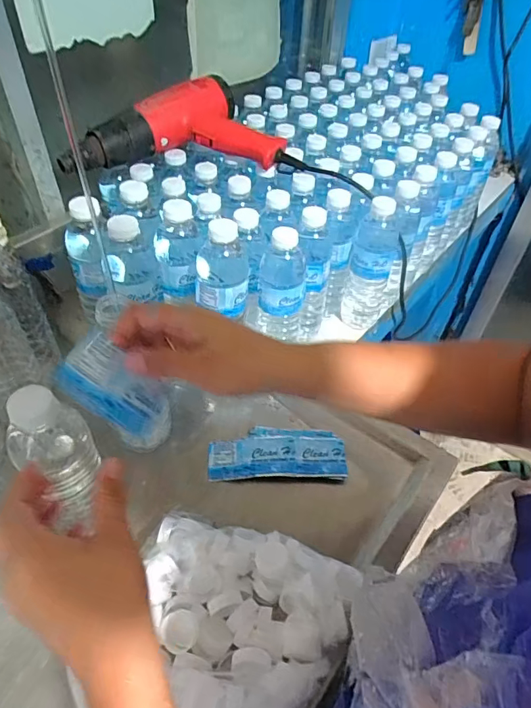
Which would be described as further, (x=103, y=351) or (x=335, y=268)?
(x=335, y=268)

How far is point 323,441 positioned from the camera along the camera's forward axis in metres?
0.549

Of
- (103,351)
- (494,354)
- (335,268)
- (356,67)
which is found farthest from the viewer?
(356,67)

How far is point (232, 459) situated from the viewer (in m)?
0.534

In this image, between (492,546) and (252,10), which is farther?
(252,10)

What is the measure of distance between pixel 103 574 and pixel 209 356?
0.468 ft

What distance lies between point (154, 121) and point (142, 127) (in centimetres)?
1.9

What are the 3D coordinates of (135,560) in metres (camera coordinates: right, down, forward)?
(-0.078, 0.124, 0.281)

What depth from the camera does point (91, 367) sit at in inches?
12.82

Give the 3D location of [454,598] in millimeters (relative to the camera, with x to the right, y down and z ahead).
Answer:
(98, 127, 244)

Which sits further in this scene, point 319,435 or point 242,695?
point 319,435

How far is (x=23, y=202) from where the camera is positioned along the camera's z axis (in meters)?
0.689

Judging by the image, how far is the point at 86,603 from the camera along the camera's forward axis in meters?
0.252

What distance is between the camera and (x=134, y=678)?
0.803 ft

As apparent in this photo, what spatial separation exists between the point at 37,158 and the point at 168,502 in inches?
19.26

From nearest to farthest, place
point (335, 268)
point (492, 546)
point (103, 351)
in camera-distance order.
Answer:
point (492, 546) < point (103, 351) < point (335, 268)

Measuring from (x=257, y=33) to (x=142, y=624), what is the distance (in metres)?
0.933

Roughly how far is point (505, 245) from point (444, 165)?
2.298ft

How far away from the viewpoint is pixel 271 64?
0.889m

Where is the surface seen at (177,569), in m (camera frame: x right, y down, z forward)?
(-0.079, 0.195, 0.424)

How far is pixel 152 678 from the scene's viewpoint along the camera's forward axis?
249 millimetres

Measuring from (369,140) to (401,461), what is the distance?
0.515m

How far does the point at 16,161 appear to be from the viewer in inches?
25.41
